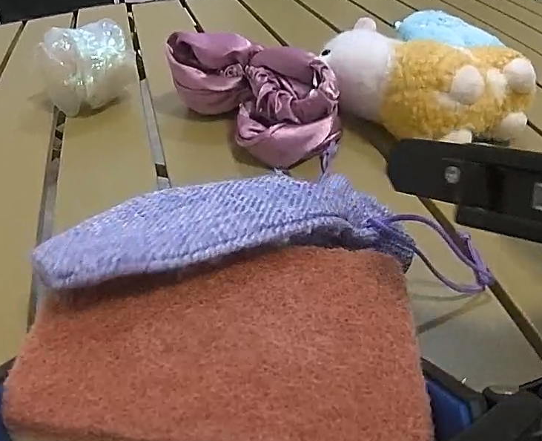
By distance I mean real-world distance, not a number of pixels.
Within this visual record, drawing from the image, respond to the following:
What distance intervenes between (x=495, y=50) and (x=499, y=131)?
4.5cm

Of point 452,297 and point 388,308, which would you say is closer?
point 388,308

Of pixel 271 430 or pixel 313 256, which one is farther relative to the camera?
pixel 313 256

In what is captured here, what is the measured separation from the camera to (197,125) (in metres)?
0.319

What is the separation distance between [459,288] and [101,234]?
5.43 inches

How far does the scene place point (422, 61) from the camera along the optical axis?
26.2 cm

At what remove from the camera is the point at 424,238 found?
0.234m

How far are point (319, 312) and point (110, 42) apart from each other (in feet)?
0.838

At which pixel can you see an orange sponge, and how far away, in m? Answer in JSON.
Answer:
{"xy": [223, 352], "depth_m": 0.116}

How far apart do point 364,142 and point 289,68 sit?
0.059m

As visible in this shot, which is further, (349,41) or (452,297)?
(349,41)

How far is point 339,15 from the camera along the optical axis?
517 millimetres

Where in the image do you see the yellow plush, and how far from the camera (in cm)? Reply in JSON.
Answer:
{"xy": [438, 85], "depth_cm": 25.8}

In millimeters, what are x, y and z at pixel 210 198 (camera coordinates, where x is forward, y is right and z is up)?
(154, -17, 6)

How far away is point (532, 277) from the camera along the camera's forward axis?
0.214 meters

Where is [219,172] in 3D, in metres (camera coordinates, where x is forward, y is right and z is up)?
(0.276, -0.026, 0.024)

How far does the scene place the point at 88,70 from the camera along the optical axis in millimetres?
315

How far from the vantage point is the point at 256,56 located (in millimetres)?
288

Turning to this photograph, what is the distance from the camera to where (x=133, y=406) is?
0.340 feet
